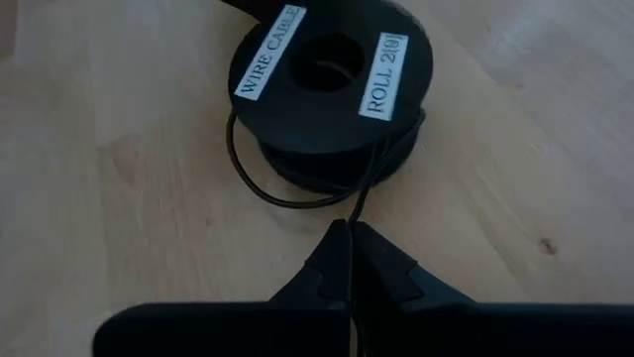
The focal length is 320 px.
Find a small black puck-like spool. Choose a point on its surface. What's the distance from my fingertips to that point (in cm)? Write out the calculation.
Where the fingertips would meet: at (351, 234), depth ≈ 10.9 cm
Small black puck-like spool: at (318, 138), depth ≈ 9.6 cm
Ahead = object depth − fingertip depth = 9.6 − 10.9 = -1.3 cm
Right of the fingertips ≈ -1.1 cm
Down from the fingertips ≈ -3.1 cm
Distance = √(ahead² + right² + down²) = √((-1.3)² + (-1.1)² + (-3.1)²) = 3.5 cm
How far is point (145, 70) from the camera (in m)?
0.167
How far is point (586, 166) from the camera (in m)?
0.116
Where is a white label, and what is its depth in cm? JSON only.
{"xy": [381, 88], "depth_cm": 10.1}
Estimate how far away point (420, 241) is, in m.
0.111
